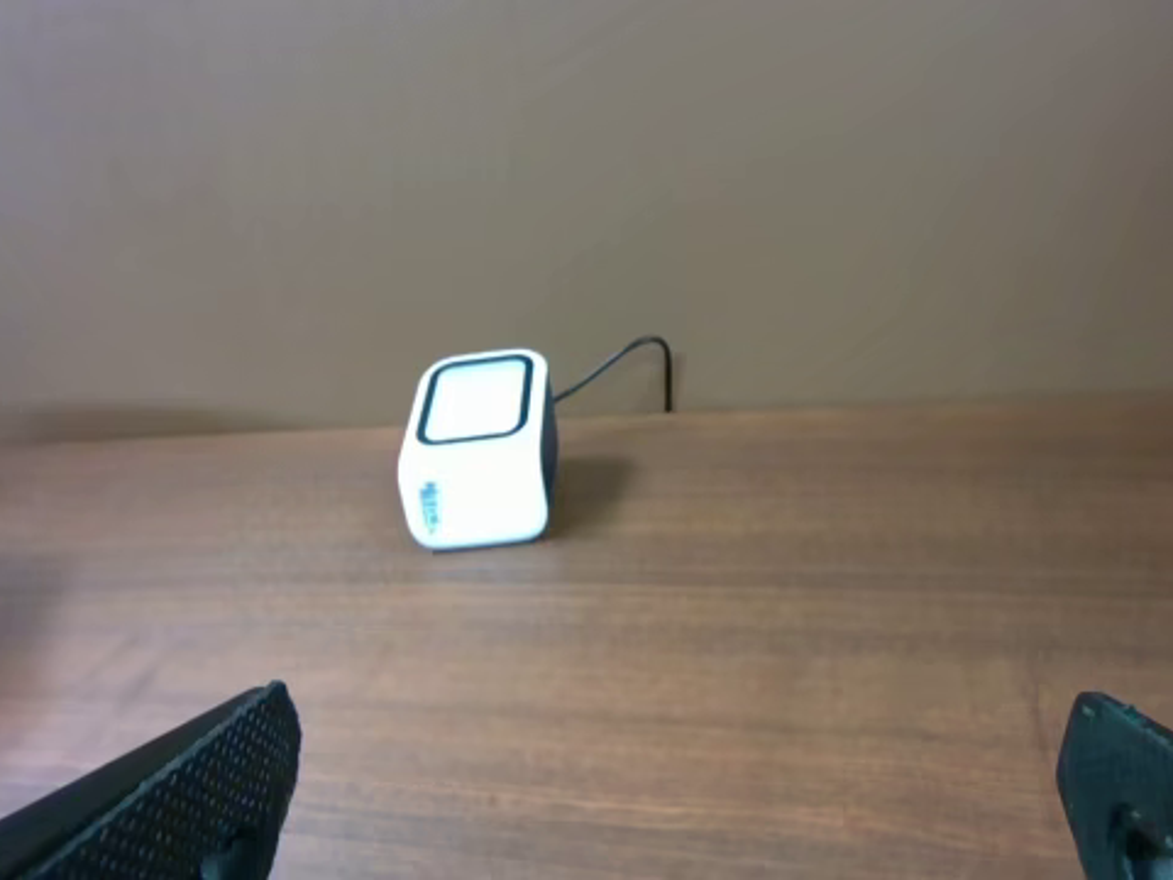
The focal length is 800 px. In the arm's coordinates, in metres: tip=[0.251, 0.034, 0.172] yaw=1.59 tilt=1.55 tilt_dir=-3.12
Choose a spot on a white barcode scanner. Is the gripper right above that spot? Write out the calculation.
White barcode scanner: at (477, 455)
Spot straight below the gripper: below the image
Error right in the image ≈ -0.138 m
Error up in the image ≈ 0.358 m
Image right, in the arm's axes = (cos(yaw), sin(yaw)) = (cos(1.59), sin(1.59)) = (-0.019, 1.000)
Image up, in the arm's axes = (-sin(yaw), cos(yaw)) = (-1.000, -0.019)
Move = error right · image right + error up · image up = -0.138 · (-0.019, 1.000) + 0.358 · (-1.000, -0.019) = (-0.355, -0.145) m
Goal = tip + move = (0.251, 0.034) + (-0.355, -0.145) = (-0.104, -0.111) m
Distance to move = √((-0.355)² + (-0.145)²) = 0.383 m
Lined up (within 0.02 m)? 0.383 ≥ 0.02, so no
